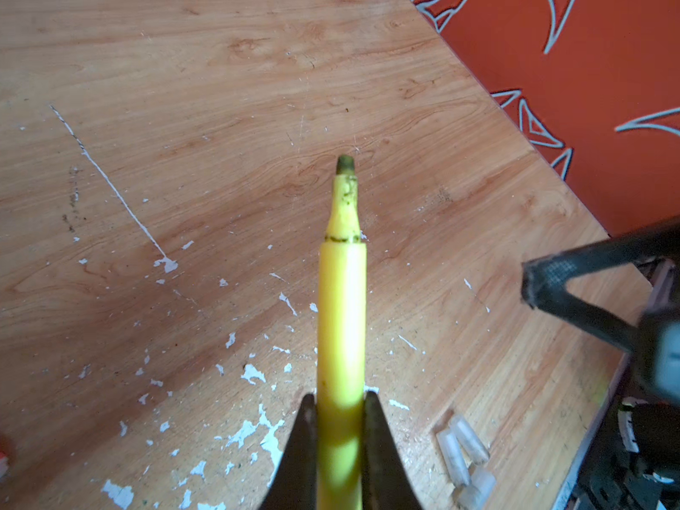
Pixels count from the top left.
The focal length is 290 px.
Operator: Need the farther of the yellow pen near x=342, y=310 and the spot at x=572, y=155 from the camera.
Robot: I'd go with the spot at x=572, y=155.
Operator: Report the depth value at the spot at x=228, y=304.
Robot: About 0.236 m from the camera.
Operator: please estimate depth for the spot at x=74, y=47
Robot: It's 0.270 m away.
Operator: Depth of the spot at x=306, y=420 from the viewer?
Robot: Roughly 0.079 m.
